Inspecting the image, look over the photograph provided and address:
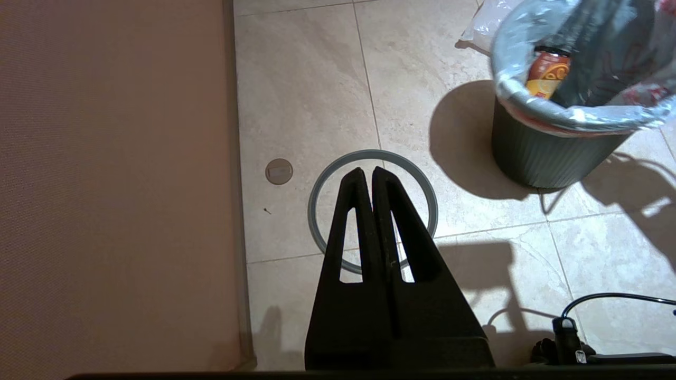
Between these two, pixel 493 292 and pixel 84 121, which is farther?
pixel 493 292

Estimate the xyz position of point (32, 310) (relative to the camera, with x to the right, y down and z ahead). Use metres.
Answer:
(-0.201, 0.076, 0.227)

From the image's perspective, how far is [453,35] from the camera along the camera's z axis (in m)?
0.836

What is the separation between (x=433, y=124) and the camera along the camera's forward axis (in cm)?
76.4

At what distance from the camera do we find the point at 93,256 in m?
0.287

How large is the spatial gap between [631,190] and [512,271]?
319 mm

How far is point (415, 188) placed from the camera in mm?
717

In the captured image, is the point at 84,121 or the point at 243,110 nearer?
the point at 84,121

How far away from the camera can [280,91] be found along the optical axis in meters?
0.796

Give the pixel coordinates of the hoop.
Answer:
(327, 173)

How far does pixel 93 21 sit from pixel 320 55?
558 mm

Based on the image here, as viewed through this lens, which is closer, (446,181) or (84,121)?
(84,121)

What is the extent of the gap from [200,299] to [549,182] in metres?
0.655

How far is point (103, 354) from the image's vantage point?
28.5 cm

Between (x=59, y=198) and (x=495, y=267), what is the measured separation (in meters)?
0.668

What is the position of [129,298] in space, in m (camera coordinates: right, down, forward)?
(-0.198, 0.098, 0.326)

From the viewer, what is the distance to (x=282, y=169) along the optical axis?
73.7 centimetres

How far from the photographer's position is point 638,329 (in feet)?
2.032
